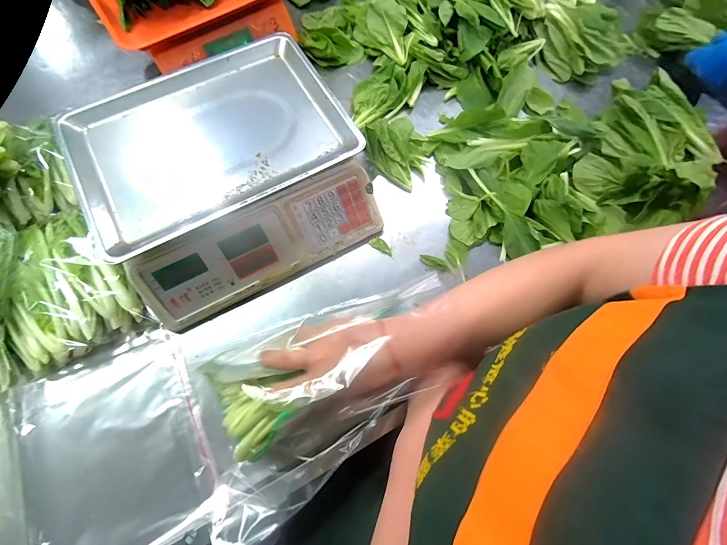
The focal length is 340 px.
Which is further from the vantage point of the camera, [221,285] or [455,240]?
[455,240]

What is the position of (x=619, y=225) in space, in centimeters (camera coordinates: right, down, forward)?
(39.0, -7.1, 51.5)

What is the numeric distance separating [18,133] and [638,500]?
69.0 centimetres

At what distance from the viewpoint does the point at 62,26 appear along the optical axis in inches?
24.98

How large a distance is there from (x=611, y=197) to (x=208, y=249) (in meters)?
0.589

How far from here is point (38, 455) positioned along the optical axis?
39.7 centimetres

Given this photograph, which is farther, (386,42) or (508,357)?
(386,42)

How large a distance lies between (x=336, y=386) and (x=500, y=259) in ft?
1.055

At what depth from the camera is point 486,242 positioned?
20.42 inches

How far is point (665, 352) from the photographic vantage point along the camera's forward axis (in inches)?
7.35

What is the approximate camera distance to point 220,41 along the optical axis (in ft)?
1.799

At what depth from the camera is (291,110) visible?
0.473m

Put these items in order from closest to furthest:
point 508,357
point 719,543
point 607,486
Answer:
point 719,543 → point 607,486 → point 508,357

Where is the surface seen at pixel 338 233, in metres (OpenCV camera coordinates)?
(-0.035, -0.056, 0.487)

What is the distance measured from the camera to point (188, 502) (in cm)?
38.3

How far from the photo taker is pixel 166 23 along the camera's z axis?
1.657ft

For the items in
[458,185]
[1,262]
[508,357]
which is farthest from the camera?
[458,185]

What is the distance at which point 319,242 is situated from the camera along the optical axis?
1.579 ft

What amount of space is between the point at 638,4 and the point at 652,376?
3.170 feet

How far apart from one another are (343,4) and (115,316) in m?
0.673

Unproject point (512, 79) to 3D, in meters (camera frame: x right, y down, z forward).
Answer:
(0.262, -0.342, 0.596)

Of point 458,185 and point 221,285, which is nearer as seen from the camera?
point 221,285

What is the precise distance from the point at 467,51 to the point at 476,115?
0.126m
